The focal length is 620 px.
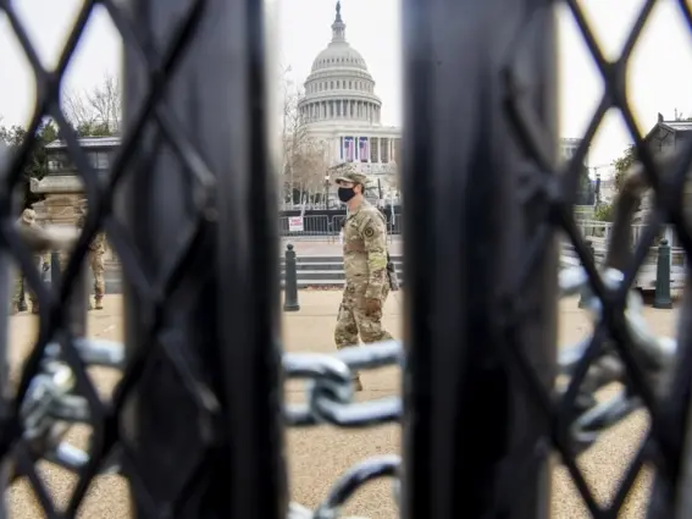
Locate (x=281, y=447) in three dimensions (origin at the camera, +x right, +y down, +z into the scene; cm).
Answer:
(-7, 20, 65)

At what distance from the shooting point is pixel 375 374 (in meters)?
4.98

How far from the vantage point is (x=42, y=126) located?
0.64 metres

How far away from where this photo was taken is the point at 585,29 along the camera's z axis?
571 millimetres

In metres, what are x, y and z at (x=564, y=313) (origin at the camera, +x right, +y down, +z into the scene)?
(0.25, 0.06, 0.70)

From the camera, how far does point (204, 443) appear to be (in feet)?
2.02

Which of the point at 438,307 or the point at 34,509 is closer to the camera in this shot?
the point at 438,307

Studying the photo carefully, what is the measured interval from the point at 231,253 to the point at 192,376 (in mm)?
126

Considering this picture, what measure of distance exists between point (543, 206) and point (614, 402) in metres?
0.25

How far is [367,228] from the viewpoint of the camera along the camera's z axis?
15.4ft

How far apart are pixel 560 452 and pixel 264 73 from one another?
0.47 metres

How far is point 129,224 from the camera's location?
622mm

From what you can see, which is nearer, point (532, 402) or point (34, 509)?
point (532, 402)

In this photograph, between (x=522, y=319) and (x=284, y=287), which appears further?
(x=284, y=287)

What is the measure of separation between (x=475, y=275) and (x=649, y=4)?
0.95ft

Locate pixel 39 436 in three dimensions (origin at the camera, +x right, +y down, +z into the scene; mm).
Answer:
(-346, 200, 692)

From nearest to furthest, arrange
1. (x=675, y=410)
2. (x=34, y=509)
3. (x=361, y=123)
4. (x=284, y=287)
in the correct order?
(x=675, y=410) < (x=34, y=509) < (x=284, y=287) < (x=361, y=123)

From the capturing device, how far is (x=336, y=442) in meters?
3.60

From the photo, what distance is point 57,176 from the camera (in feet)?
3.74

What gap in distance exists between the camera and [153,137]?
0.60 meters

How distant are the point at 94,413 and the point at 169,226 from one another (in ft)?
0.67

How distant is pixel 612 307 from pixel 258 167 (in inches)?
14.3

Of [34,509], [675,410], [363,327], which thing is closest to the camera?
[675,410]
